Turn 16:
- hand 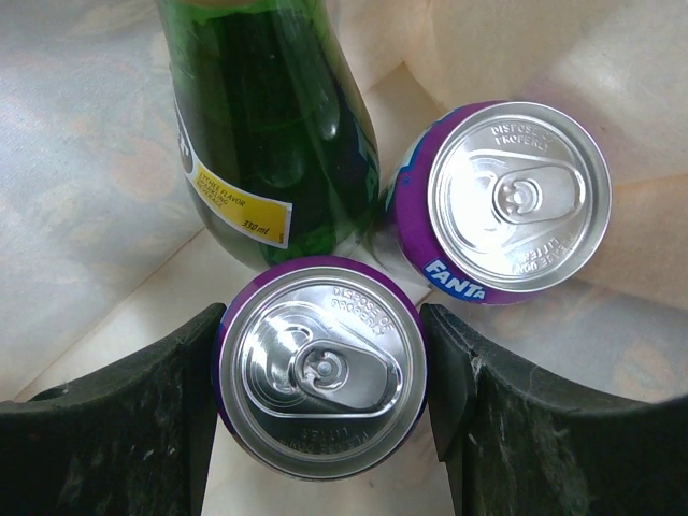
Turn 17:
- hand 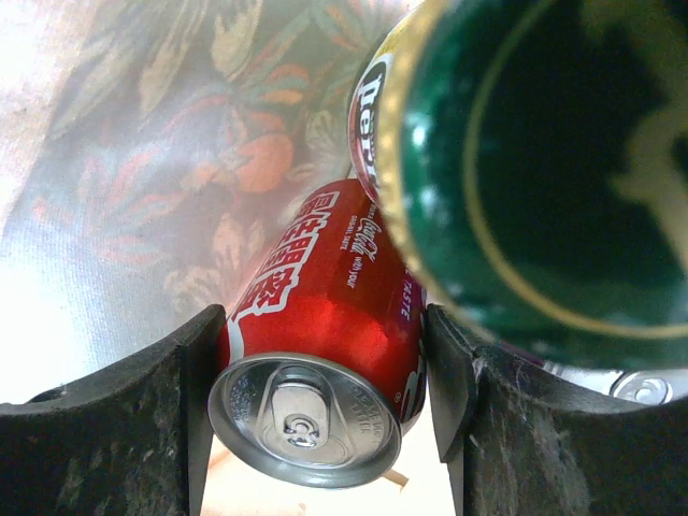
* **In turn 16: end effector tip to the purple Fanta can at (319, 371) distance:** 4.0 centimeters.
